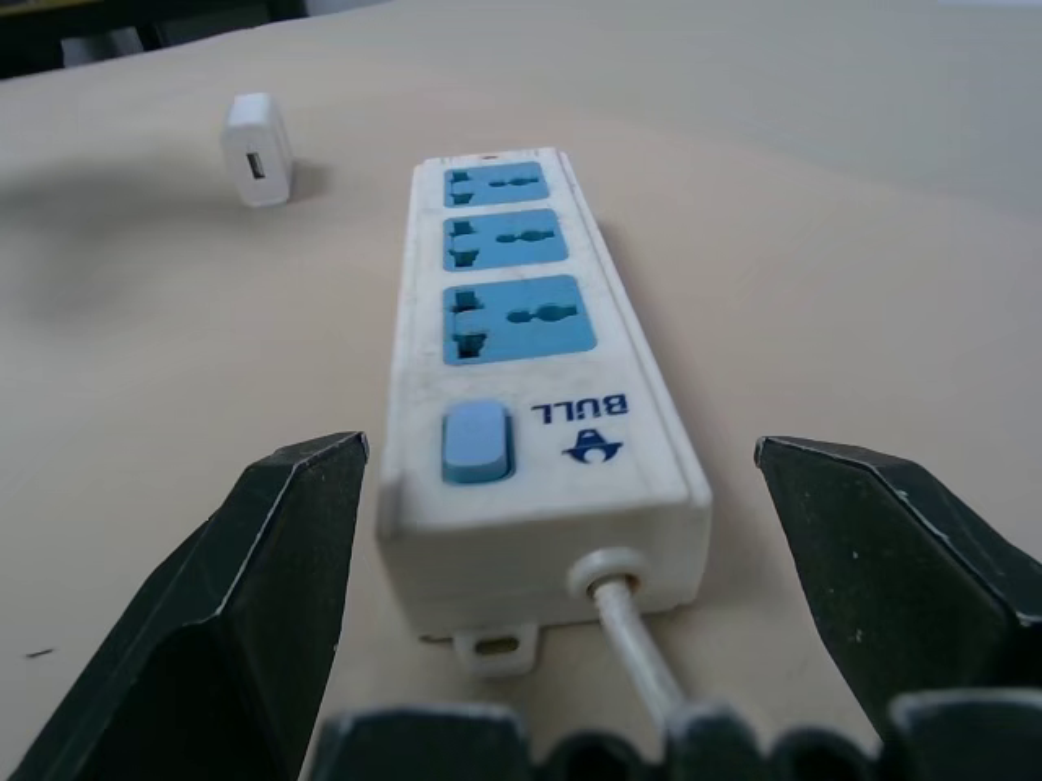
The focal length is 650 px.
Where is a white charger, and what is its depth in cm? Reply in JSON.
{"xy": [258, 147], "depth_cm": 27.9}
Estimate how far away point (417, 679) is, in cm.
12.4
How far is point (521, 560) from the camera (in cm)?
10.9
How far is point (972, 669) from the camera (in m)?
0.061
